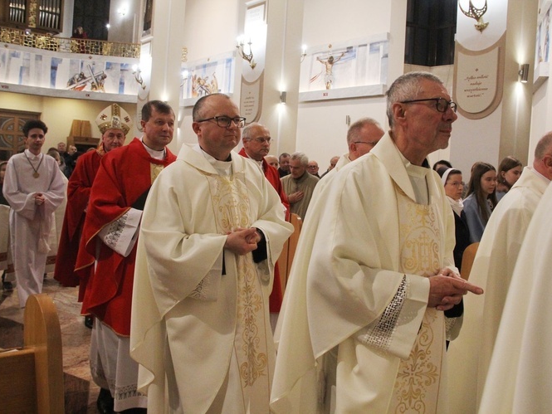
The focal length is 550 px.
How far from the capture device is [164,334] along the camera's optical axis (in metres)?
2.92

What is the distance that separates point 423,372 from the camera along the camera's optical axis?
2.07 m

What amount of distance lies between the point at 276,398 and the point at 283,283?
2.33 metres

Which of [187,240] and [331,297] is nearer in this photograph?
[331,297]

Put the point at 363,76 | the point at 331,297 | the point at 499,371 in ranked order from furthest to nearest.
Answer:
1. the point at 363,76
2. the point at 331,297
3. the point at 499,371

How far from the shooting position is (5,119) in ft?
63.5

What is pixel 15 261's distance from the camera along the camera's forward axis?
6156 mm

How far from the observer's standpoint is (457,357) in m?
2.57

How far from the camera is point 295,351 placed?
83.2 inches

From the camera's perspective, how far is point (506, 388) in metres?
1.47

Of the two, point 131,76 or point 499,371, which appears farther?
point 131,76

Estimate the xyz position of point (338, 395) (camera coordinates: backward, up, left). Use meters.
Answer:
(-1.99, -0.68, -0.22)

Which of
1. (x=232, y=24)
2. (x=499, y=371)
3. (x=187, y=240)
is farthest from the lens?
(x=232, y=24)

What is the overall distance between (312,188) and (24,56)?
51.9ft

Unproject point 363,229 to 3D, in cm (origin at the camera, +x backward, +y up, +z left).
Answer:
(-199, -8, -31)

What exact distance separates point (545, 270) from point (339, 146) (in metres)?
14.0

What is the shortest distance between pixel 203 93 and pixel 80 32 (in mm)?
6170

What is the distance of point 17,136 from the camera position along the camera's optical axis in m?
19.7

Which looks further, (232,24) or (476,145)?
(232,24)

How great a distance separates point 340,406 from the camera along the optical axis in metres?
1.97

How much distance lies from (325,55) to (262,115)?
5.61 metres

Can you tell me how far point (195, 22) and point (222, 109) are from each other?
17.7 metres

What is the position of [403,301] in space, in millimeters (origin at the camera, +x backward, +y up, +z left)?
(-1927, -330, -446)
